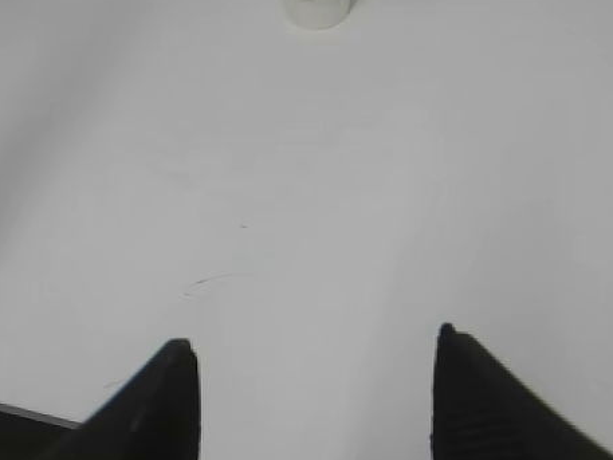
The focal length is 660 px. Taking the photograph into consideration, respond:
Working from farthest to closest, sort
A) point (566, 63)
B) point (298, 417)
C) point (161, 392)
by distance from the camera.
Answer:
point (566, 63) > point (298, 417) > point (161, 392)

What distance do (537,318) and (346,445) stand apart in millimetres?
127

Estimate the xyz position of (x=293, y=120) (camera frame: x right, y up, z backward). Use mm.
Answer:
(-9, 78, -466)

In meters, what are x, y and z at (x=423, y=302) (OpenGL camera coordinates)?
(0.066, -0.041, -0.373)

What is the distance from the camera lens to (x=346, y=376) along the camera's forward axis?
349 millimetres

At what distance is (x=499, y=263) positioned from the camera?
0.38 metres

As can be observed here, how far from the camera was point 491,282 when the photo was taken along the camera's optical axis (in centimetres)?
37.7

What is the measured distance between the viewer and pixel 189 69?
505mm

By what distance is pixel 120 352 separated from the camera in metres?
0.37

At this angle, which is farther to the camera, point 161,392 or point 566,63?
point 566,63

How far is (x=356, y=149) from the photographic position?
44.5 cm

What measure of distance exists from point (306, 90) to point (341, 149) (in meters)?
0.06

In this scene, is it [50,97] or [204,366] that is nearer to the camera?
[204,366]

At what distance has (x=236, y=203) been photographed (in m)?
0.42

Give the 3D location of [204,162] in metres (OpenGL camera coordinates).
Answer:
(-0.069, 0.045, -0.446)

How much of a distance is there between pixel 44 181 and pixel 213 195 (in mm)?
116

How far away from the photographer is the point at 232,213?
0.42 meters

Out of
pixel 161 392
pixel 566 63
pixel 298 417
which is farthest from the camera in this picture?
pixel 566 63

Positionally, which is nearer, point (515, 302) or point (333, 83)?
point (515, 302)

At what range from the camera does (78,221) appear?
42.3cm

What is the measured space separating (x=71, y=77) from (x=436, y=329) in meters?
0.34

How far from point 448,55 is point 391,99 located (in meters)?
0.07

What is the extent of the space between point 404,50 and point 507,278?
0.21 m
